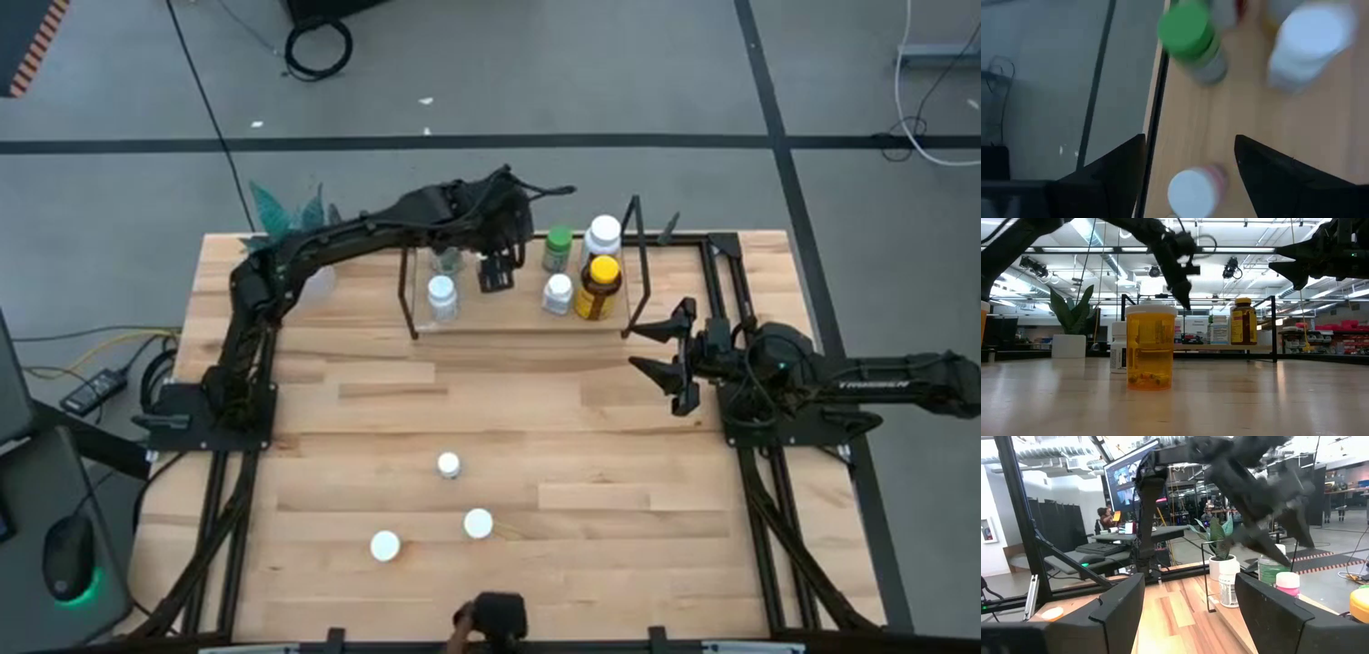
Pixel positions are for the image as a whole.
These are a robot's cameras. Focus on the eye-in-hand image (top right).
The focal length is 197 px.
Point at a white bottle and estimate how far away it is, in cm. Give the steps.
Pixel: (1312, 36)
Edge pixels: (1286, 18), (1327, 62)
Size in pixels = √((1327 - 1286)² + (62 - 18)²) = 60 px
Actual size ≈ 4.0 cm
Distance from the camera = focal length · actual size / size in pixels = 197 · 4.0 / 60 = 13.1 cm
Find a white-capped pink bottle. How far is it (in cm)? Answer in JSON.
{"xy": [1192, 191], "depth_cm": 14.9}
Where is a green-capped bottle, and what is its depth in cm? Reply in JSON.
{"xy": [1189, 30], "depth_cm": 14.7}
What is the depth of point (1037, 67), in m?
1.827
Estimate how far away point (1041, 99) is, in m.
1.723
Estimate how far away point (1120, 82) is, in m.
1.423
